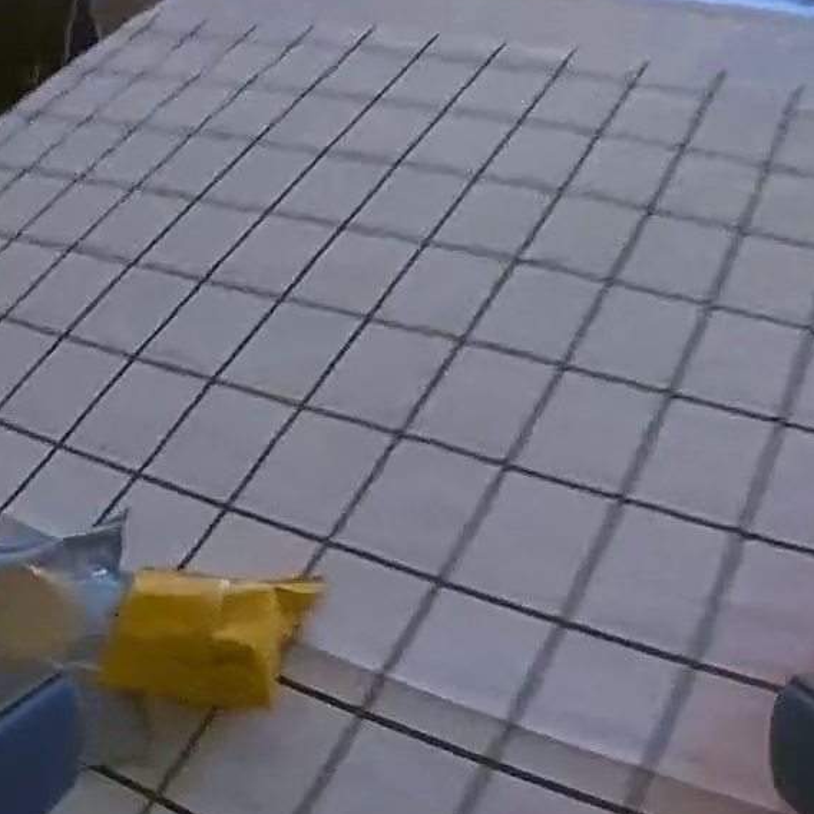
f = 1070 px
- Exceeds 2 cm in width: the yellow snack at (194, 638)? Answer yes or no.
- Yes
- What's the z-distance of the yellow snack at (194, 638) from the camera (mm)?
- Roughly 280 mm
